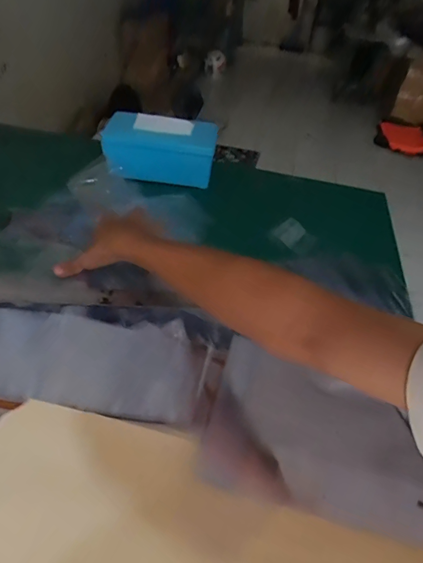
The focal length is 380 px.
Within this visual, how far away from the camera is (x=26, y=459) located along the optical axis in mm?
335

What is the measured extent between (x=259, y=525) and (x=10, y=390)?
0.298m

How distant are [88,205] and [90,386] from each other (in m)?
0.379

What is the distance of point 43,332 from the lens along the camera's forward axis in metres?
0.462

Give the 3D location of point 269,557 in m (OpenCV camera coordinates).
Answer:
(0.051, 0.244, 0.339)

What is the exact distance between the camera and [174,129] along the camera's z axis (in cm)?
81.1

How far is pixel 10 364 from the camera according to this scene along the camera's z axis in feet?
1.457

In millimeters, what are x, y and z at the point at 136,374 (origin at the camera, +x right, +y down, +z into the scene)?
(-86, 107, 440)

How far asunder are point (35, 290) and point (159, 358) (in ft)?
0.693

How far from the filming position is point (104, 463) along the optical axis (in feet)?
1.156

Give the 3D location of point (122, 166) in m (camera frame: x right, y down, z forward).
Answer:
(-0.186, -0.241, 0.804)

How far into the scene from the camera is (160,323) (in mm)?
507

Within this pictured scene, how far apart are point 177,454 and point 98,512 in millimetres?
84

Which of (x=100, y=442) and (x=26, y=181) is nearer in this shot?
(x=100, y=442)

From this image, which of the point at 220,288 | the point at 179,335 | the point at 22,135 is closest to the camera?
the point at 220,288

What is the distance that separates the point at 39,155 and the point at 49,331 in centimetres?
54.8

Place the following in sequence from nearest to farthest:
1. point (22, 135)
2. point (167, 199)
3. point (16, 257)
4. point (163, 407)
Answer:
point (163, 407) < point (16, 257) < point (167, 199) < point (22, 135)

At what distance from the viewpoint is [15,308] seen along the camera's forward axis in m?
0.497

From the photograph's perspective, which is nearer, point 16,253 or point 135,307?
point 135,307

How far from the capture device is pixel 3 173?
0.797 m

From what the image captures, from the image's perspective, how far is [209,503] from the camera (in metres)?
0.357

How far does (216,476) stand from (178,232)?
0.428 meters
